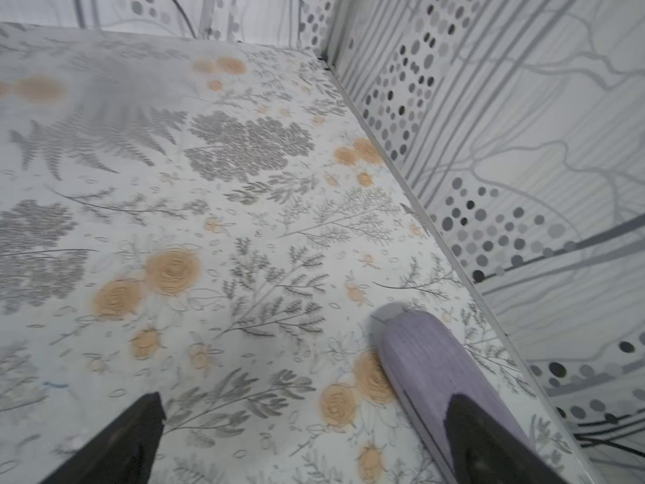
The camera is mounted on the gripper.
What's the distance from my viewpoint to the point at [317, 193] in centimeters?
Answer: 32.7
What distance separates the point at [330, 222] from the camera in centimeters?
Answer: 31.0
How far does the camera sit from the point at [513, 210] in centimeters?
Answer: 34.4
Which has the larger distance to the camera, the point at [135, 231] or the point at [523, 208]?
Answer: point at [523, 208]
How far do you reckon the point at [629, 445] is from the point at [484, 330] in centimeters?
Answer: 15.9
Depth estimate for the point at [629, 445], please. (Unit: centimeters)
Answer: 29.3
